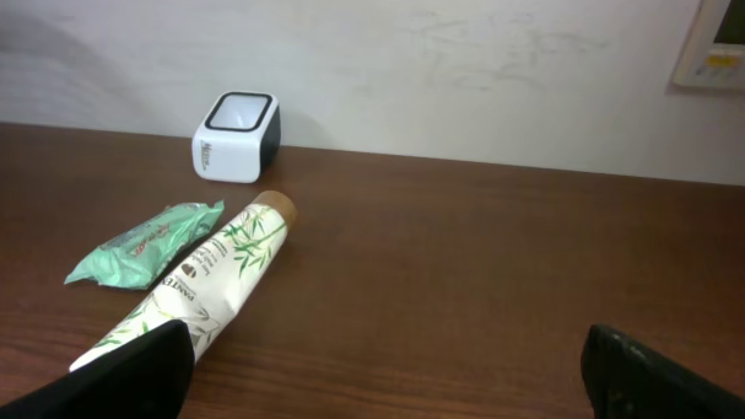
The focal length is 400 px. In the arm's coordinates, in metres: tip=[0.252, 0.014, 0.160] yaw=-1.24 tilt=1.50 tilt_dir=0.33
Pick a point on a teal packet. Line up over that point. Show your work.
Teal packet: at (125, 263)
Spot straight below the gripper: below the picture
Gap right in the picture ≈ -0.209 m
Gap up in the picture ≈ 0.188 m
Picture right, in the arm's axes = (cos(yaw), sin(yaw)) = (cos(-1.24), sin(-1.24)) = (0.325, -0.946)
Picture up, in the arm's axes = (-sin(yaw), cos(yaw)) = (0.946, 0.325)
Move = gap right × picture right + gap up × picture up = -0.209 × (0.325, -0.946) + 0.188 × (0.946, 0.325) = (0.110, 0.259) m
Goal = tip + move = (0.252, 0.014) + (0.110, 0.259) = (0.362, 0.273) m
Length of the move = √(0.110² + 0.259²) = 0.281 m
Lined up already (within 0.02 m)? 0.281 ≥ 0.02, so no
